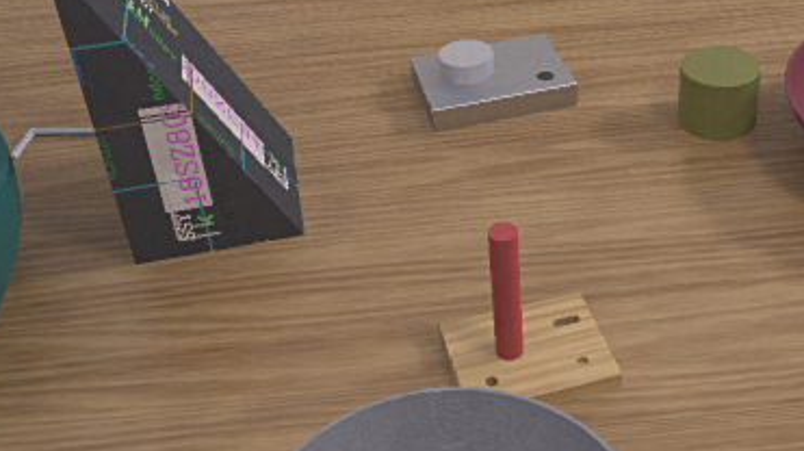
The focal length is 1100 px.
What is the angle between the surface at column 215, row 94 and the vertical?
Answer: 26°.
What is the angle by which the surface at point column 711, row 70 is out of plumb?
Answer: 90°.
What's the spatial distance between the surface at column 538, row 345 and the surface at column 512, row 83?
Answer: 208 mm.
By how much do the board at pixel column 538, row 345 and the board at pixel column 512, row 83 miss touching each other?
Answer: 162 mm.
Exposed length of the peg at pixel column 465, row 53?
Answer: 12 mm.
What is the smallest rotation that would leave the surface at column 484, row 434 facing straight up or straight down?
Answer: 72°.
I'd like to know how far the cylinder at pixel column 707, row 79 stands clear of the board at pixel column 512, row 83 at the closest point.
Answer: 59 mm.
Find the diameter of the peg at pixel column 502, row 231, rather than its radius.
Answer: 12 mm.
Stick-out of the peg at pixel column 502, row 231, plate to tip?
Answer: 67 mm.
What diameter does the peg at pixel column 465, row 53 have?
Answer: 32 mm.
